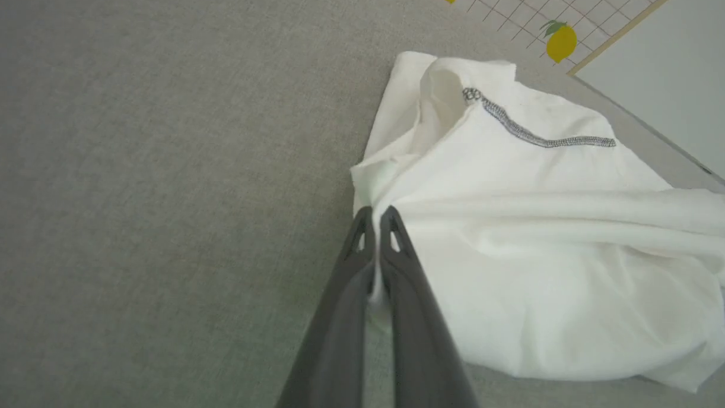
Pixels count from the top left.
- What's the range from the camera to the spot at pixel <648, 110>? Reply in plain English.
- Roughly 97.0 centimetres from the viewpoint.
- camera to the spot at pixel <185, 47> distance pls
Reply in plain English.
- Depth: 18.2 centimetres.
- Please tell me whether the spot at pixel <188, 81> or the spot at pixel <145, 394> is farther from the camera. Reply in plain English.
- The spot at pixel <188, 81> is further away.
- Range to the spot at pixel <69, 193>? Reply in plain English.
- 13.3 centimetres.
- What's the difference between how far the spot at pixel <197, 123> is and how far the spot at pixel <104, 353> is from the camera? Reply in plain English.
- Around 4.7 centimetres deeper.
- distance from the spot at pixel <197, 123> to the spot at pixel <185, 47>? Reply in plain English.
- Best guess: 6.0 centimetres.
